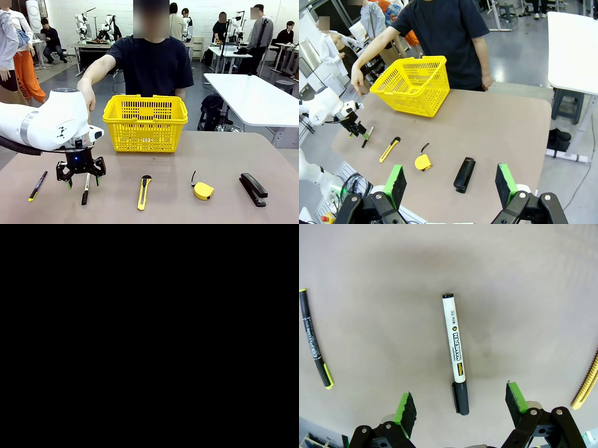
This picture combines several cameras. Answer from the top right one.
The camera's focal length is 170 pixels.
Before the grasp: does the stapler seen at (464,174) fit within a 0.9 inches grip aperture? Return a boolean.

False

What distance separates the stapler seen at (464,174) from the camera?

51.9 centimetres.

